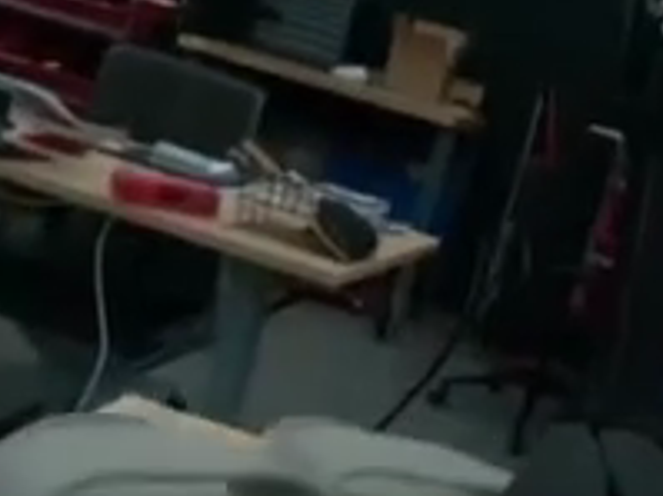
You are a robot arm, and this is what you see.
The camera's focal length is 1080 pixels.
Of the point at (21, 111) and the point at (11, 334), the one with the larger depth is the point at (11, 334).
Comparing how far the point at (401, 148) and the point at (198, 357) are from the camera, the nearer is the point at (198, 357).
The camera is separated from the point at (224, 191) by 2.44 m.
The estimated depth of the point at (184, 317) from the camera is 2.96 m.
